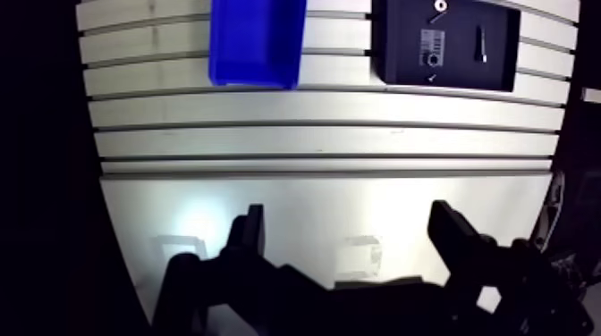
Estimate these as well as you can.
If I'm looking through this camera, how far away is the spot at <563, 231>, in cm? Leave out the unit. -> 181.6
Can you tell how far the spot at <161, 46> is from the camera, in cm? Leave out the unit. -> 41.6
Which of the two, the tabletop at <313, 143> or the spot at <176, 48>, is further from the camera? -> tabletop at <313, 143>
Do you have the bin in sight? -> Yes
Where in the image do you see any tray, and how far from the camera (in cm)? -> <399, 54>, 42.1 cm
Depth of the bolt at <479, 42> from the viewer, in cm? Leave out the unit. -> 40.6
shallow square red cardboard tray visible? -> No
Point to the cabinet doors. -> No cabinet doors in view
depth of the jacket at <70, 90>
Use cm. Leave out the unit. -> Not in the image
